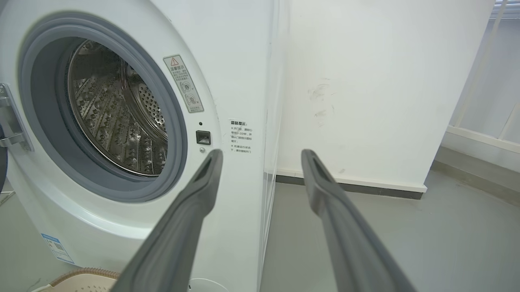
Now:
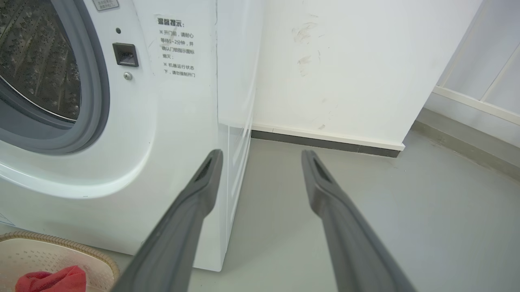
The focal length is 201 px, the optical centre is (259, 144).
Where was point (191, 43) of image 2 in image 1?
[250, 134]
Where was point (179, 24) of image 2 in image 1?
[244, 124]
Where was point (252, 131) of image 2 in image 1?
[277, 176]
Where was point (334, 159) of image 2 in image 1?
[357, 202]
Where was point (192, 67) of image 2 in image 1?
[249, 147]
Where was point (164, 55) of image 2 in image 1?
[232, 140]
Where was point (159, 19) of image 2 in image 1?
[232, 121]
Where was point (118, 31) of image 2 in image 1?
[200, 123]
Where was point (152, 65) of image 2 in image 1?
[223, 145]
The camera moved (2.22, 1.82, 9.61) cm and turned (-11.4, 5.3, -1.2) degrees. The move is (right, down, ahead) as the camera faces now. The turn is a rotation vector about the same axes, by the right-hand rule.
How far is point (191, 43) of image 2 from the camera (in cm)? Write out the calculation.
In image 1: (250, 134)
Lens distortion: small
With the camera's turn undone = (250, 134) rotated by (11.4, -5.3, 1.2) degrees = (231, 92)
Parallax in y = 92 - 43 = 49 px
Pixels from centre = 92 - 144 = -52 px
Depth = (focal length · move down - pixels from centre · move ahead) / parallax = (201 · 1.82 - (-52) · 9.61) / 49 = (365.82 - (-499.72)) / 49 = 865.54 / 49 = 17.7 cm
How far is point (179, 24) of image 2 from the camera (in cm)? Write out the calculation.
In image 1: (244, 124)
Lens distortion: small
With the camera's turn undone = (244, 124) rotated by (11.4, -5.3, 1.2) degrees = (225, 81)
Parallax in y = 81 - 24 = 57 px
Pixels from centre = 81 - 144 = -63 px
Depth = (focal length · move down - pixels from centre · move ahead) / parallax = (201 · 1.82 - (-63) · 9.61) / 57 = (365.82 - (-605.43)) / 57 = 971.25 / 57 = 17.0 cm
